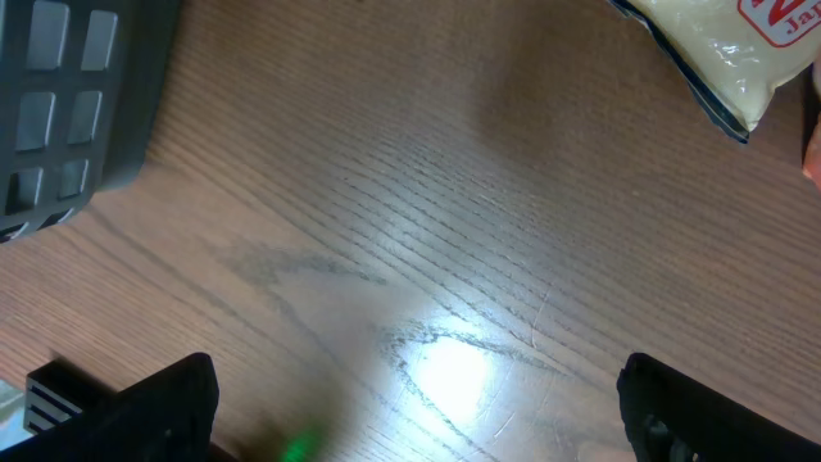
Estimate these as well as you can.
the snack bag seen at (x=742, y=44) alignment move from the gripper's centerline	Right 4.1 inches and up 2.7 inches
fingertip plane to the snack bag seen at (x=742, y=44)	2.8 inches
